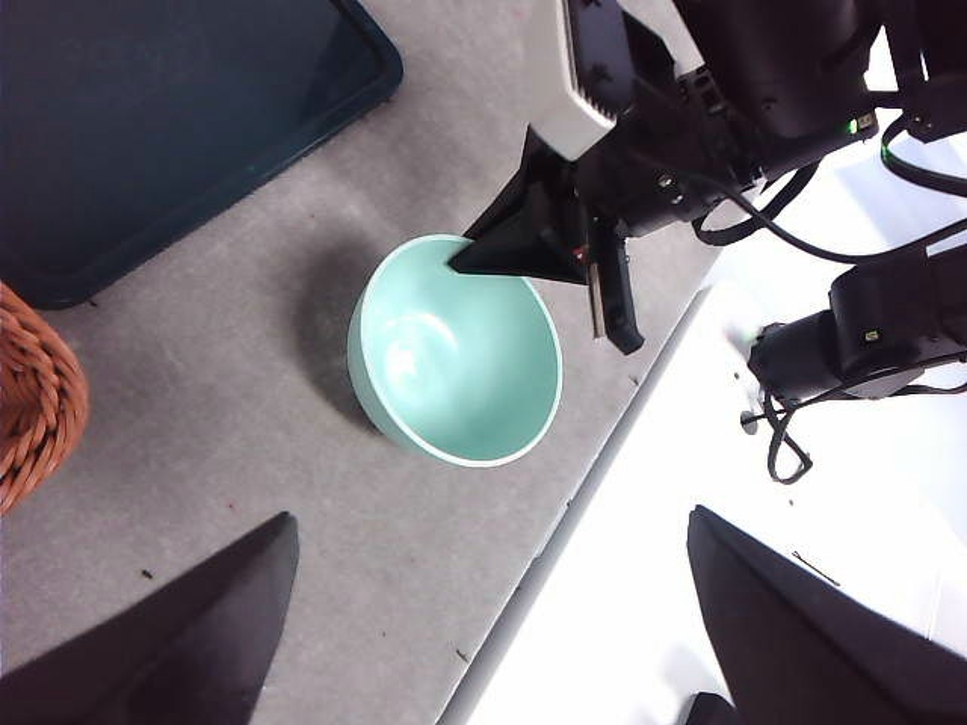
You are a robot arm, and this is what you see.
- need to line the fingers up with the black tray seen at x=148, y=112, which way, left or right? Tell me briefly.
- The black tray? left.
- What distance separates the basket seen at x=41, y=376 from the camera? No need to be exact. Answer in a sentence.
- I'd estimate 0.24 metres.
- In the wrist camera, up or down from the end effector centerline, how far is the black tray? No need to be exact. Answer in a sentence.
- Go 0.07 metres up.
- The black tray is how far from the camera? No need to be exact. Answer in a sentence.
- It's roughly 0.34 metres from the lens.
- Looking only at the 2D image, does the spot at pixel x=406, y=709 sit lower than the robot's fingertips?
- Yep.
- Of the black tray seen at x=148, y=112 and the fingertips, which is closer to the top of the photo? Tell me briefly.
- The black tray seen at x=148, y=112 is nearer the top of the photo than the fingertips.
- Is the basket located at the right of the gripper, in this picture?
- Nope
